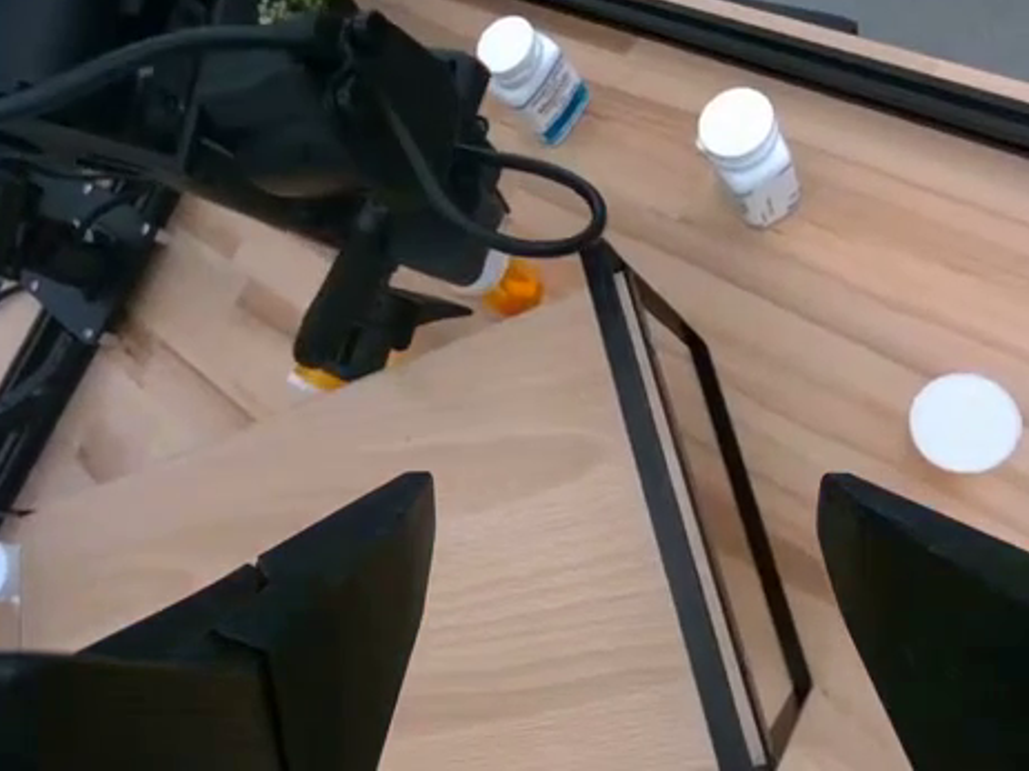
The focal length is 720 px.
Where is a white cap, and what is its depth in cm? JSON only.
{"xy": [967, 427], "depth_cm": 32.1}
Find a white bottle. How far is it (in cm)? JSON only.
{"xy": [741, 145], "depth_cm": 37.3}
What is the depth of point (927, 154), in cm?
41.4
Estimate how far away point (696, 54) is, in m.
0.486
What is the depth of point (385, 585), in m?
0.084
